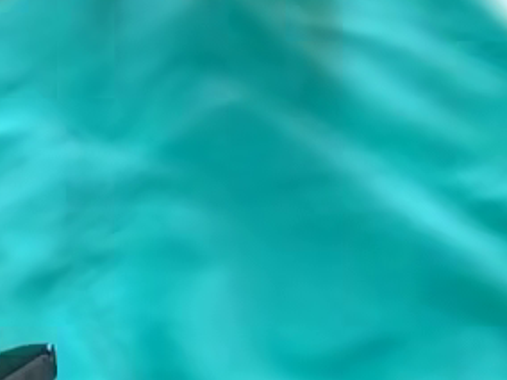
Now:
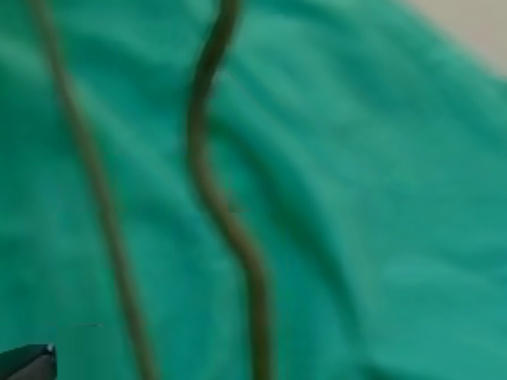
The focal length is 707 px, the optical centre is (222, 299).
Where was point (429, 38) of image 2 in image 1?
out of view
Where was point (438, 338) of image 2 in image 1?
out of view
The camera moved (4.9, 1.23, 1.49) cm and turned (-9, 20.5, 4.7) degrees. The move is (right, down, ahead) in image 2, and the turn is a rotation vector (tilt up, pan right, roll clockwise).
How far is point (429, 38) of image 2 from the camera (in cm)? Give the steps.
In image 1: out of view, so can't triangulate
Estimated depth ~ 39.3 cm
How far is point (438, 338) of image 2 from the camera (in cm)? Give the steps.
In image 1: out of view, so can't triangulate
Estimated depth ~ 29.2 cm
